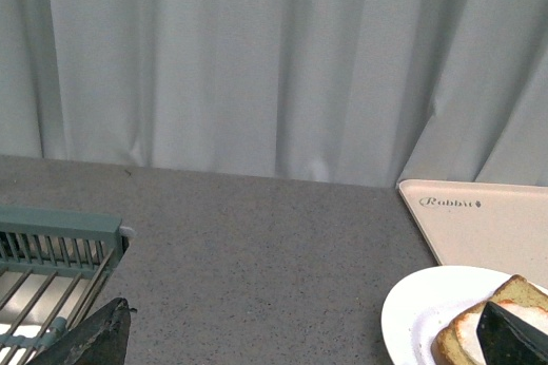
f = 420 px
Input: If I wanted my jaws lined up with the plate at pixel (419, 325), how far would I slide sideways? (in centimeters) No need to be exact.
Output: 15 cm right
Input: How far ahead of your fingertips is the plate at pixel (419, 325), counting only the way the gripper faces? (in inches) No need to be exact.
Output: 9 in
